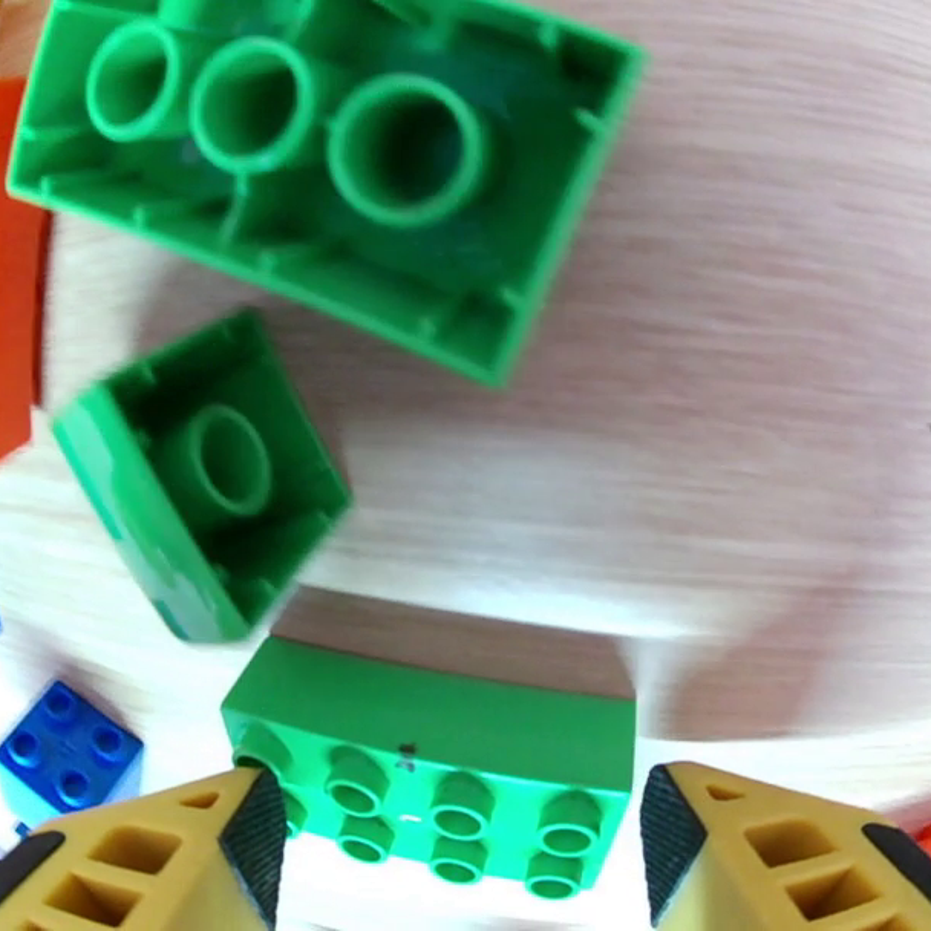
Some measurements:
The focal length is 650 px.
Vertical misalignment, gripper frame, to the blue brick at (65, 761): how much and which way (inches)? Positive means down. -> 1.2
How far is the blue brick at (65, 761) from me, looking through this camera (inches)? -> 4.8
How much lateral travel brings the tool tip in line with the blue brick at (65, 761) (inches)? Count right as positive. -> -3.8
how far is the curved green brick at (469, 777) off the gripper line vertically in the hand cam
In inches, please. Count down as positive. -> -0.4
Compute the distance along the gripper's forward axis from the finger tips to the long green brick at (388, 163). In inches, please. -> 0.3
Before approaching the long green brick at (388, 163), how far must I move horizontally and vertically to be lined up (inches)? Use signs: + is right and down. -> -0.3, -3.4
From the camera, how far is the curved green brick at (469, 777) (inches)? -> 3.3
